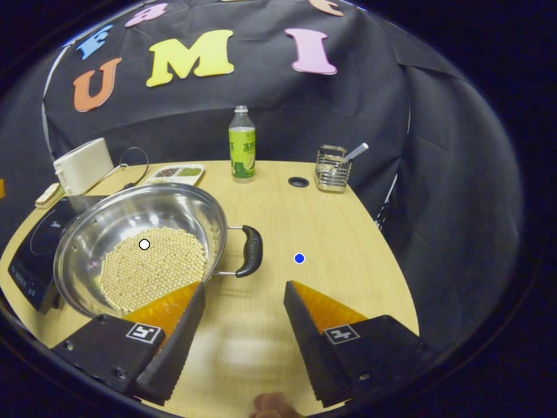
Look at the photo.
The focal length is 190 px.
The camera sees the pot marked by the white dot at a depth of 23.8 cm.
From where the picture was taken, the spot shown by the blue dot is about 27.1 cm away.
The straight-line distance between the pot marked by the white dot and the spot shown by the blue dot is 25.0 cm.
